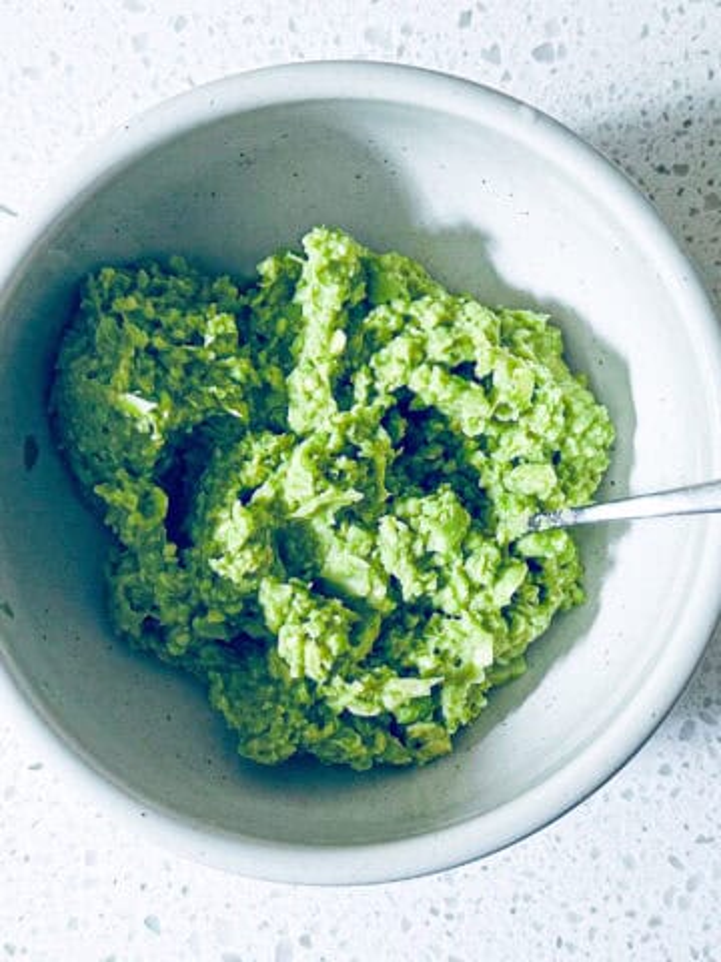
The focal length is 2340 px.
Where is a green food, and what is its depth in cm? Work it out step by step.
Location: (329, 490)
Edges: (85, 293), (525, 650)
Apparent span = √((525 − 85)² + (650 − 293)²) = 567 px
Actual span ≈ 11.5 cm
Depth = focal length × actual span ÷ apparent span = 2340 × 11.5 ÷ 567 = 47.5 cm
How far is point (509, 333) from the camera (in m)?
0.485
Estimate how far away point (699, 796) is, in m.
0.510
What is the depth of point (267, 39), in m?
0.511
